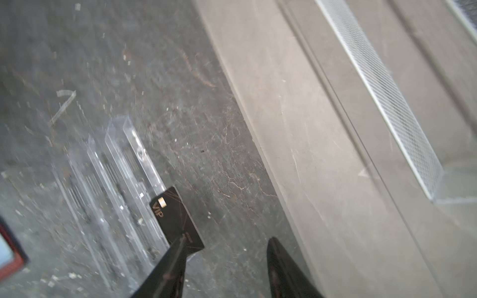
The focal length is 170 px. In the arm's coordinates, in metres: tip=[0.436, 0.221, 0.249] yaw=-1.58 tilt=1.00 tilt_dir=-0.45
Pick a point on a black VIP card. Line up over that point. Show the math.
Black VIP card: at (175, 219)
Where the gripper would land: (144, 232)
Gap right in the picture ≈ 0.017 m
Gap up in the picture ≈ 0.016 m
Picture right, in the arm's axes = (cos(yaw), sin(yaw)) = (cos(-1.58), sin(-1.58)) = (-0.009, -1.000)
Picture up, in the arm's axes = (-sin(yaw), cos(yaw)) = (1.000, -0.009)
Move = gap right × picture right + gap up × picture up = 0.017 × (-0.009, -1.000) + 0.016 × (1.000, -0.009) = (0.016, -0.017) m
Goal = tip + move = (0.436, 0.221) + (0.016, -0.017) = (0.452, 0.204) m
Distance to move = √(0.016² + (-0.017)²) = 0.023 m
Already lined up (within 0.02 m)? 0.023 ≥ 0.02, so no
